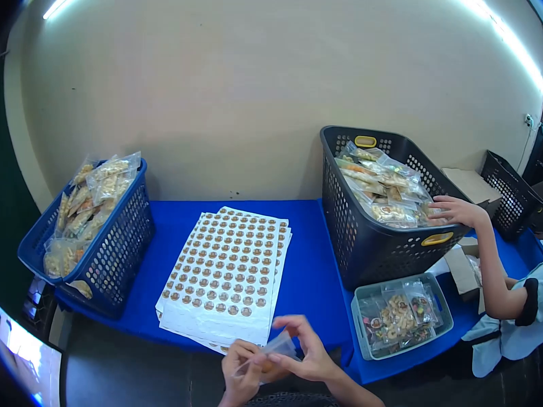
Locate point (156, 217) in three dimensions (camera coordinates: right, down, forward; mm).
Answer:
(-522, 67, 843)

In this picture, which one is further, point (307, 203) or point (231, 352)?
point (307, 203)

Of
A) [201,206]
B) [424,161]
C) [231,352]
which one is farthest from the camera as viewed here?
[201,206]

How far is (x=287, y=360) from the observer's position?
0.691 feet

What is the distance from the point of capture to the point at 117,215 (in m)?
0.472

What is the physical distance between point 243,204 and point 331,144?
465mm

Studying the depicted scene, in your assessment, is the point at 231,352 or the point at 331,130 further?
the point at 331,130

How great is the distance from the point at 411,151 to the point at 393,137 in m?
0.097

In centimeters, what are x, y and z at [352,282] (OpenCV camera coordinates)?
(23.2, 23.4, 54.4)

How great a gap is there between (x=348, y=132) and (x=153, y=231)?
2.881ft

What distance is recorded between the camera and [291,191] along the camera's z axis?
3.035 feet

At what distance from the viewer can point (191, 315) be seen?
1.720ft

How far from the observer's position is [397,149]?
0.740 m

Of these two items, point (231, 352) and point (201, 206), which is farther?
point (201, 206)

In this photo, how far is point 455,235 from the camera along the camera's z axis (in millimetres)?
363

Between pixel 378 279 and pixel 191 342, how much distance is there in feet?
1.844

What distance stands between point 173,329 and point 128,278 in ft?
0.748

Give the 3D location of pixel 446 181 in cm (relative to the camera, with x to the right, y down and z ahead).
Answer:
(58.8, -6.9, 51.7)

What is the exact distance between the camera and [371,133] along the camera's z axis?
0.742 metres

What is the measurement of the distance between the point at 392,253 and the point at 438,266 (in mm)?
459

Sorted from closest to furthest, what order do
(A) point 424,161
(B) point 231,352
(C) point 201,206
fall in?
(B) point 231,352 → (A) point 424,161 → (C) point 201,206

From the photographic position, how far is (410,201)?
1.770 feet

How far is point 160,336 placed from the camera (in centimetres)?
47.3
